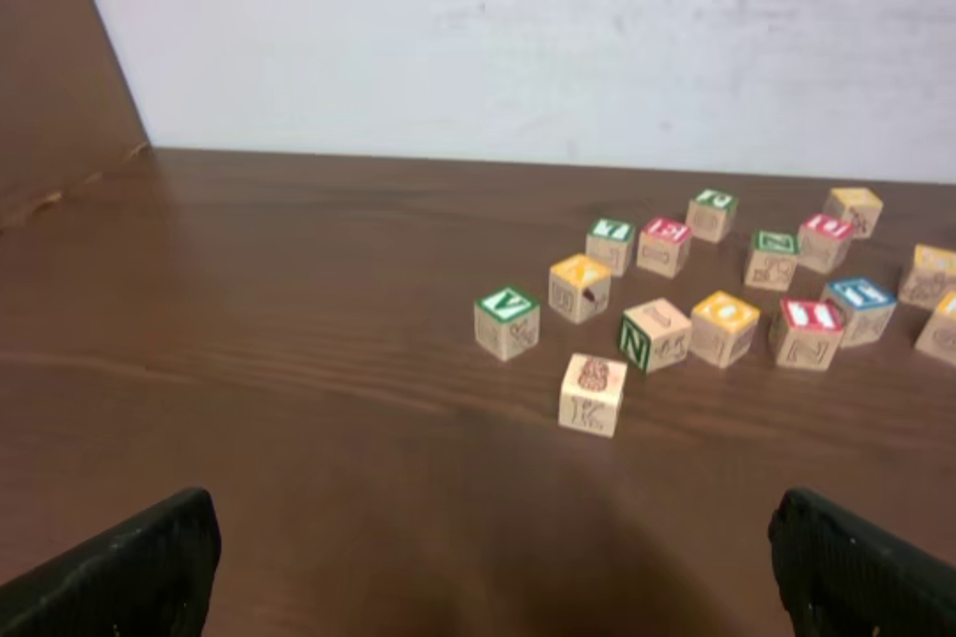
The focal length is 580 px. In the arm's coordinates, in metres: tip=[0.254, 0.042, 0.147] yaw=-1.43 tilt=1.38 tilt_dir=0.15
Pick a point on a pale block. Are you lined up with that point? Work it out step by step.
Pale block: pixel (578, 275)
Going straight down, the gripper lands: below the image
Offset right in the image: about 0.056 m
Offset up in the image: about 0.264 m
Image right, in the arm's axes = (cos(yaw), sin(yaw)) = (cos(-1.43), sin(-1.43)) = (0.140, -0.990)
Image up, in the arm's axes = (-sin(yaw), cos(yaw)) = (0.990, 0.140)
Move = offset right * image right + offset up * image up = 0.056 * (0.140, -0.990) + 0.264 * (0.990, 0.140) = (0.269, -0.018) m
Target = tip + move = (0.254, 0.042) + (0.269, -0.018) = (0.523, 0.024) m
Distance to move = sqrt(0.269^2 + (-0.018)^2) = 0.270 m
Lined up (within 0.02 m)? 0.270 >= 0.02, so no
